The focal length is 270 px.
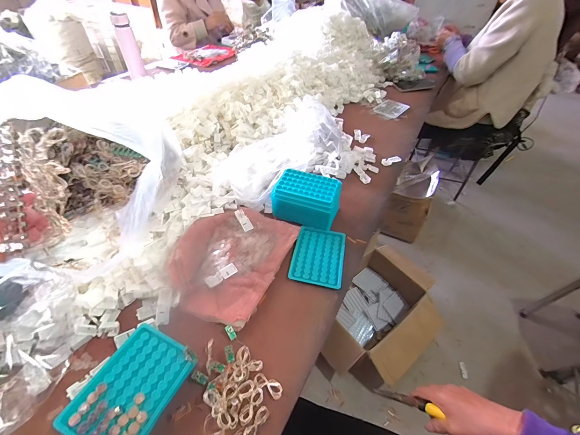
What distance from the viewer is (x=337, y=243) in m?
0.55

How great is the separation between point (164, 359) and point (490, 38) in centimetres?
150.5

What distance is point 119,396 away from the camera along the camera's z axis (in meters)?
0.33

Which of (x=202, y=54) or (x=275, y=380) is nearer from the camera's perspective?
(x=275, y=380)

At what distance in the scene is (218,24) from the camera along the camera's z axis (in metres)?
1.58

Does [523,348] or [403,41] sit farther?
[523,348]

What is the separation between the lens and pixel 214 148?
76.0cm

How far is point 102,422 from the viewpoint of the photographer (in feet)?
1.01

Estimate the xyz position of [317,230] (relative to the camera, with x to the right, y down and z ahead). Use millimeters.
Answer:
(58, 28, 565)

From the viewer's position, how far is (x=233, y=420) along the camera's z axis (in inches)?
13.30

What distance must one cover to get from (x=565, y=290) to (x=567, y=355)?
38.1 centimetres

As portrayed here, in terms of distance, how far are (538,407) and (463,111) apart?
1300mm

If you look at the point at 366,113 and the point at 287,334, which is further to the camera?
the point at 366,113

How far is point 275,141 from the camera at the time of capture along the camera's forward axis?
2.352 feet

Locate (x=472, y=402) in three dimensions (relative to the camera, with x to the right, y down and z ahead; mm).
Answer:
(257, 261, 379)

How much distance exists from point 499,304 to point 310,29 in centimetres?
161.1

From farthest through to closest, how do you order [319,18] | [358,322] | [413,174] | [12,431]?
[413,174] → [319,18] → [358,322] → [12,431]

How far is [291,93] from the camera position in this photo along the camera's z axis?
93.4 cm

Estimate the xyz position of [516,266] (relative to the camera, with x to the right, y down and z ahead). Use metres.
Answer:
(1.193, 0.258, 1.419)

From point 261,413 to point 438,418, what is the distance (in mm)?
269

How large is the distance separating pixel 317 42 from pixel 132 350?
1227 millimetres

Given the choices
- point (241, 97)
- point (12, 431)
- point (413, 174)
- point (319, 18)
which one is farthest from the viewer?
point (413, 174)

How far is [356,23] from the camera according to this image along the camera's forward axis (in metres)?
1.22
